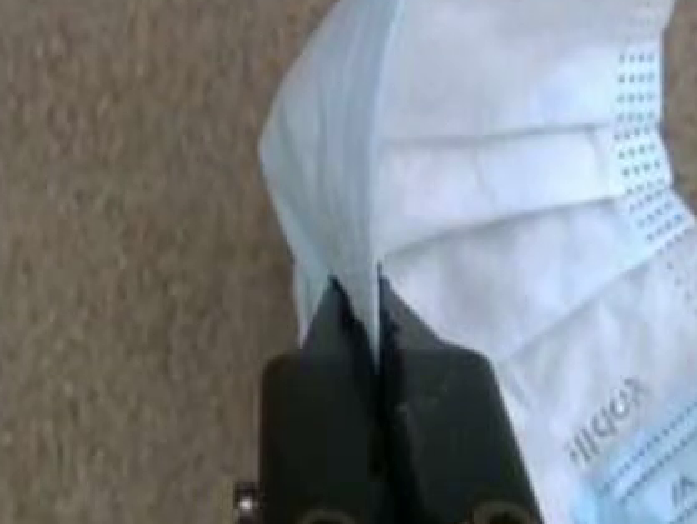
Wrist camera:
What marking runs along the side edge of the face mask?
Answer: Rows of small embossed dashes
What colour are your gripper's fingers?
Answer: Your gripper's fingers are black.
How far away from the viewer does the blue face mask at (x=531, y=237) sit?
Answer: approx. 15.0 cm
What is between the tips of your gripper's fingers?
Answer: Part of the face mask
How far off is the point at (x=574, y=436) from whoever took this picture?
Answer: approx. 14.4 cm
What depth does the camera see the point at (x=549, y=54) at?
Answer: approx. 15.0 cm
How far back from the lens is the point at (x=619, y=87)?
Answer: approx. 15.1 cm
